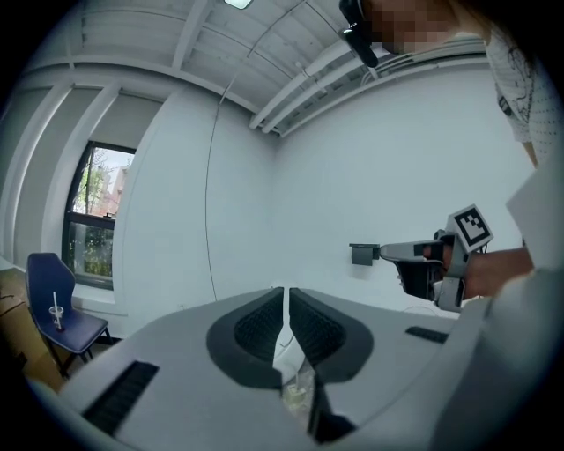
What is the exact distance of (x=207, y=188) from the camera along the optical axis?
115.2cm

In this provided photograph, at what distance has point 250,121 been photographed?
4.753ft

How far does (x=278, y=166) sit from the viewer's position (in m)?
1.69

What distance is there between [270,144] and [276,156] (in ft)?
0.60

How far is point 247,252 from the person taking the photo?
138.0cm

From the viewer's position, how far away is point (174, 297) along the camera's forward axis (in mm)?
872

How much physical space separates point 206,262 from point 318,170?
4.474 feet

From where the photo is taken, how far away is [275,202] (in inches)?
63.73

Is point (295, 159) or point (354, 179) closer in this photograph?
point (354, 179)

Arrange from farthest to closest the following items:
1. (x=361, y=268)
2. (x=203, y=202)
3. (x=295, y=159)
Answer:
(x=295, y=159), (x=203, y=202), (x=361, y=268)

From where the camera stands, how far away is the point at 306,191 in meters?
1.27

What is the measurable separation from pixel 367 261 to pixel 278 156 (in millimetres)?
1647

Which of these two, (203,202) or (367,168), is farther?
(203,202)

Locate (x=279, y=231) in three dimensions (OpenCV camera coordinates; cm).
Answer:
(-4.8, 8.2, 147.5)

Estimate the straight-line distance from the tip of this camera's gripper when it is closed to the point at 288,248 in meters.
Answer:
1.24

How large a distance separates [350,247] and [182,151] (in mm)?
1680

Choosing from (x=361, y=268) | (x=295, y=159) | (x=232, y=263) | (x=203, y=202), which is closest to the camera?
(x=361, y=268)

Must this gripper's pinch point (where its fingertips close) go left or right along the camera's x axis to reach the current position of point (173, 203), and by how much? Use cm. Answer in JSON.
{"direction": "left", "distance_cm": 96.8}

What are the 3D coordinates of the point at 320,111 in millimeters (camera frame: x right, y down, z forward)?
(395, -1232, 1166)

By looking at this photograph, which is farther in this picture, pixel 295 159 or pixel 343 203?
pixel 295 159

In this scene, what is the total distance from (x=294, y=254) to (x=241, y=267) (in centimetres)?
58.2

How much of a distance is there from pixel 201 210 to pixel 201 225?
0.483 ft

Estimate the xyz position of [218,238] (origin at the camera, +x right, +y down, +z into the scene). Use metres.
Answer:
(-0.635, 0.139, 1.196)

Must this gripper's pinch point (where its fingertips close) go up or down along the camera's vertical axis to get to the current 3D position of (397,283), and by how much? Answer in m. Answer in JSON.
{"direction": "down", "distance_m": 0.303}

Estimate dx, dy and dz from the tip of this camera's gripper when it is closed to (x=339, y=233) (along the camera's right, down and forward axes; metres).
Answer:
(0.413, 0.022, 0.850)

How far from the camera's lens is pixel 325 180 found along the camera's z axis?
1.12 m

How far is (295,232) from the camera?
1.30 meters
